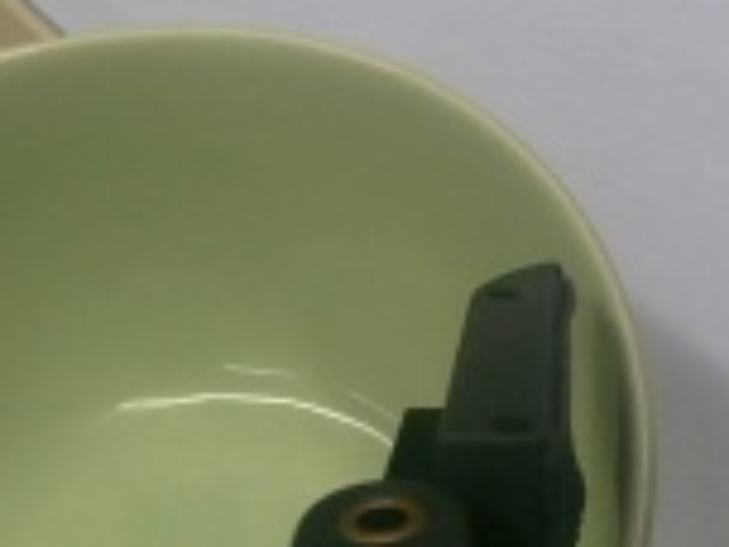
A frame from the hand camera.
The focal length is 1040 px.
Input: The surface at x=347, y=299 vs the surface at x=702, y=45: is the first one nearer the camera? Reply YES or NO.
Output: YES
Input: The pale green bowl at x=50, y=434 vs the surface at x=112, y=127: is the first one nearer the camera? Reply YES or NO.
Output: NO
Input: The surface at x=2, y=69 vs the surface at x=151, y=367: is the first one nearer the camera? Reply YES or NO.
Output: YES
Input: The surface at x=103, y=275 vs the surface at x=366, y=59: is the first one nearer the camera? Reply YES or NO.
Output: NO
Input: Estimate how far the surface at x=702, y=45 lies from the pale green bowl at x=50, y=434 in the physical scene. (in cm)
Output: about 14.7 centimetres
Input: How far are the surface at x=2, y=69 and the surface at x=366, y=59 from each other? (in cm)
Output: about 4.8 centimetres
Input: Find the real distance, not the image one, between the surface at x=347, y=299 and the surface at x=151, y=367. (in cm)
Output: about 3.6 centimetres
